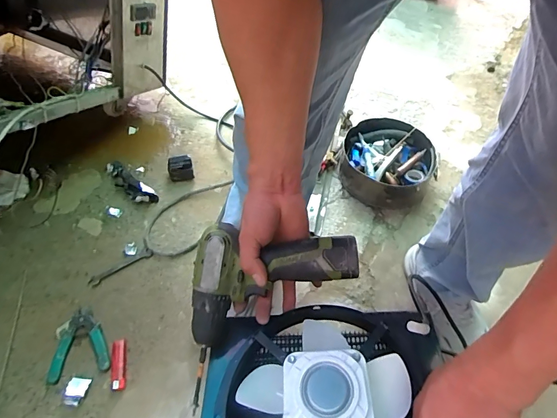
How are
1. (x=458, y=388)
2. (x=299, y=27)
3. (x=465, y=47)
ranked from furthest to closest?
(x=465, y=47) → (x=299, y=27) → (x=458, y=388)

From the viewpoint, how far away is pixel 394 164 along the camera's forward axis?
0.941m

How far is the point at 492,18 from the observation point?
1.591 metres

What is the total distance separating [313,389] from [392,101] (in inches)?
40.09

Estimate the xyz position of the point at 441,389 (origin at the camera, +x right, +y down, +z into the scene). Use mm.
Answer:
(141, 155, 324)

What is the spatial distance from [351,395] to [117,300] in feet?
1.806

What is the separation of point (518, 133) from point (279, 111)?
288 millimetres

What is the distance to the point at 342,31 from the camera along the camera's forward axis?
0.409 meters

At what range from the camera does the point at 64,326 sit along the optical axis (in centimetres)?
70.4

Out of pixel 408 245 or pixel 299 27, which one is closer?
pixel 299 27

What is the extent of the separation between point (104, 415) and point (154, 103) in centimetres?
82.6

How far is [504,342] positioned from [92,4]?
1276 mm

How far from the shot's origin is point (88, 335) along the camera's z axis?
2.297 feet

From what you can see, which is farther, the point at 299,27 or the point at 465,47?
the point at 465,47

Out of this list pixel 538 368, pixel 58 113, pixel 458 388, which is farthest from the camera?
pixel 58 113

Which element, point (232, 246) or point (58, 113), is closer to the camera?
point (232, 246)

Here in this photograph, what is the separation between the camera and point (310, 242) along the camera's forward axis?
1.452 feet

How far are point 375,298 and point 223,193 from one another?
1.413 feet

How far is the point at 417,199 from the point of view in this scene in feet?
3.008

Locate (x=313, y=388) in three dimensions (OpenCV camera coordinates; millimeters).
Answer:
(33, 169, 363)

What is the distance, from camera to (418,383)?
1.360 feet

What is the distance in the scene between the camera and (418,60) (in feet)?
4.505

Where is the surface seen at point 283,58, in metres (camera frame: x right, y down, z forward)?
(0.005, -0.148, 0.359)
